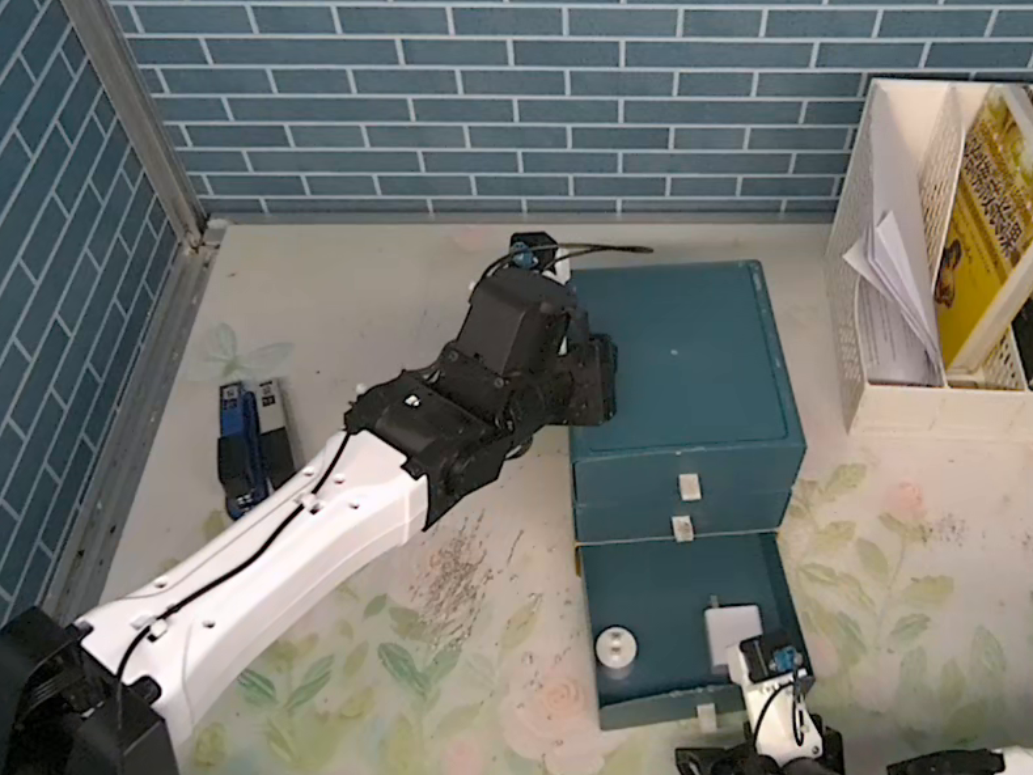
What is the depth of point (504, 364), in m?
0.605
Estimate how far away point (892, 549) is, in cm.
95.4
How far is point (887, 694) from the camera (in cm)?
86.3
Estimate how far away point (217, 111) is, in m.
1.146
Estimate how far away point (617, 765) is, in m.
0.823
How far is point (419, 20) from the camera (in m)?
1.053
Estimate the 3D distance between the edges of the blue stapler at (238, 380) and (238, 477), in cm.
11.8
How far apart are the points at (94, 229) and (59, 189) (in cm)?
8.2
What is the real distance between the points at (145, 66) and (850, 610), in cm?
96.1
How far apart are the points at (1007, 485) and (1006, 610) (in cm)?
14.3
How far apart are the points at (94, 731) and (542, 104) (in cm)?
85.2
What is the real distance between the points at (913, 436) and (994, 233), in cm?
22.8
